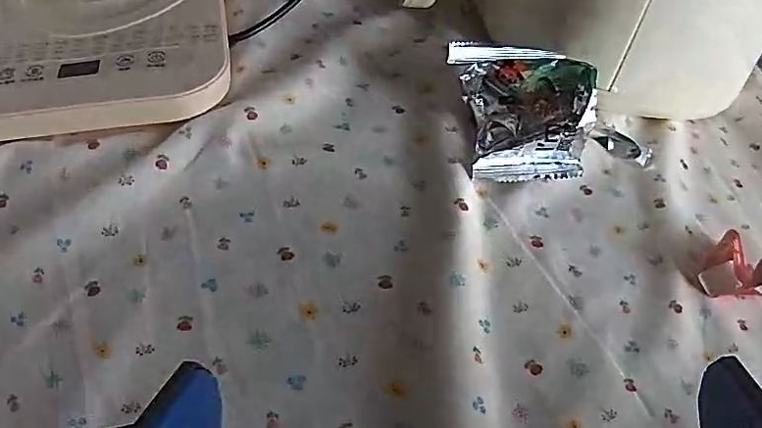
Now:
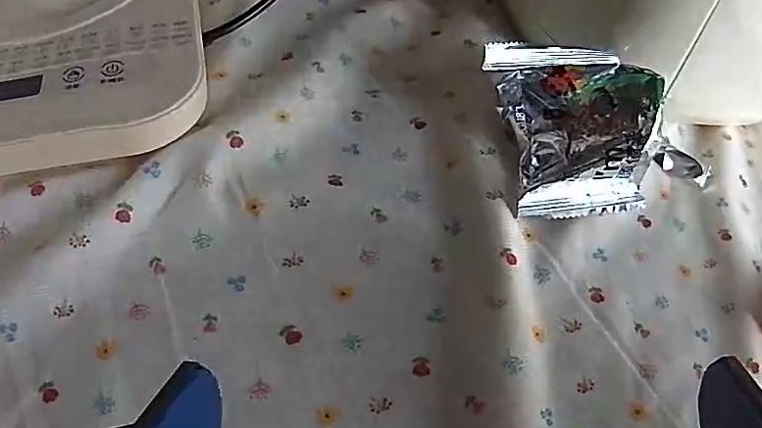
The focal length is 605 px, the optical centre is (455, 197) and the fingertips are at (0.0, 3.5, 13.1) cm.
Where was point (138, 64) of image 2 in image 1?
[177, 54]
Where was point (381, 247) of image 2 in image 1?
[360, 196]
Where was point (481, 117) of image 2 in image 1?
[449, 104]
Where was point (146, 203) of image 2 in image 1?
[180, 156]
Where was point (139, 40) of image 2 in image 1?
[177, 37]
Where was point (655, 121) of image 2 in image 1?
[589, 103]
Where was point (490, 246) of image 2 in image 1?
[447, 196]
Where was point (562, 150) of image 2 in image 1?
[514, 128]
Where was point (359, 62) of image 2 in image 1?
[353, 62]
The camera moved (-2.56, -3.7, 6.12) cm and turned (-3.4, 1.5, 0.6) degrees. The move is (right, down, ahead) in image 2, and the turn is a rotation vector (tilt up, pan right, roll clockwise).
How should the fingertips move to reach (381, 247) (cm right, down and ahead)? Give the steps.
In image 1: (360, 196)
Lens distortion: small
With the camera's turn undone = (360, 196) rotated by (3.4, -1.5, -0.6) degrees = (343, 161)
Parallax in y = 161 - 247 = -86 px
Pixels from centre = 161 - 197 = -36 px
Depth = (focal length · move down - pixels from centre · move ahead) / parallax = (605 · (-3.7) - (-36) · 6.12) / (-86) = (-2238.5 - (-220.32)) / (-86) = -2018.18 / (-86) = 23.5 cm
Right of the camera = (x - centre x) · depth / focal length = (381 - 455) · 23.5 / 605 = -2.9 cm
Down from the camera = (y - centre y) · depth / focal length = (247 - 197) · 23.5 / 605 = 1.9 cm
From the fingertips = (right, down, depth) - fingertips = (-2.9, 1.9, 23.5) - (0.0, 3.5, 13.1) = (-2.9, -1.6, 10.4) cm
Between the fingers? no
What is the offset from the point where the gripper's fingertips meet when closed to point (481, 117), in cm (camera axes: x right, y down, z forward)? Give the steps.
In image 1: (449, 104)
Lens distortion: small
With the camera's turn undone = (449, 104) rotated by (3.4, -1.5, -0.6) degrees = (432, 67)
Parallax in y = 67 - 117 = -50 px
Pixels from centre = 67 - 197 = -130 px
Depth = (focal length · move down - pixels from centre · move ahead) / parallax = (605 · (-3.7) - (-130) · 6.12) / (-50) = (-2238.5 - (-795.6)) / (-50) = -1442.9 / (-50) = 28.9 cm
Right of the camera = (x - centre x) · depth / focal length = (481 - 455) · 28.9 / 605 = 1.2 cm
Down from the camera = (y - centre y) · depth / focal length = (117 - 197) · 28.9 / 605 = -3.8 cm
From the fingertips = (right, down, depth) - fingertips = (1.2, -3.8, 28.9) - (0.0, 3.5, 13.1) = (1.2, -7.3, 15.8) cm
Between the fingers? no
